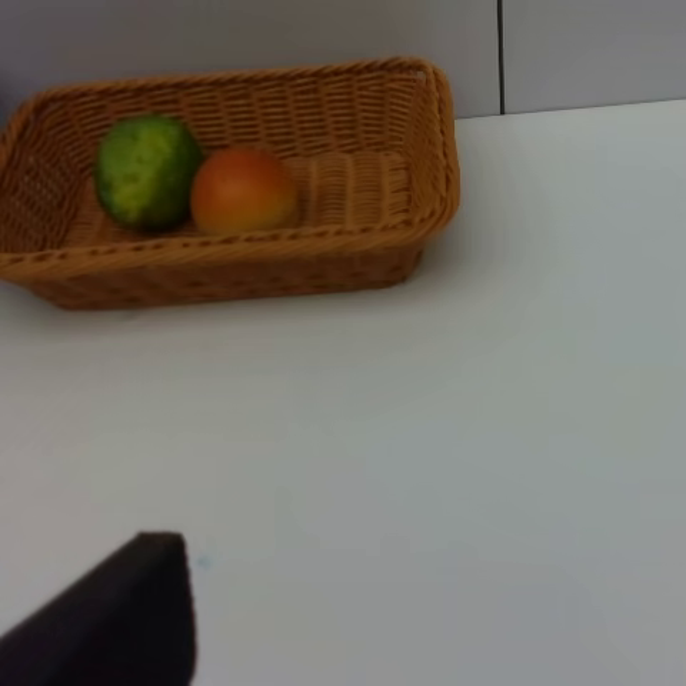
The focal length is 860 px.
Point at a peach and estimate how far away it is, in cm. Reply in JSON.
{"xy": [243, 190], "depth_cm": 50.2}
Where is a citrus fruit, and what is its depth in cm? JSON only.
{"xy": [147, 170], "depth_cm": 50.6}
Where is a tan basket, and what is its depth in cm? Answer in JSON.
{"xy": [358, 257], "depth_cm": 48.7}
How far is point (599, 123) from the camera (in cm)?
61.5
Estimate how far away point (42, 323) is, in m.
0.53
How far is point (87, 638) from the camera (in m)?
0.10
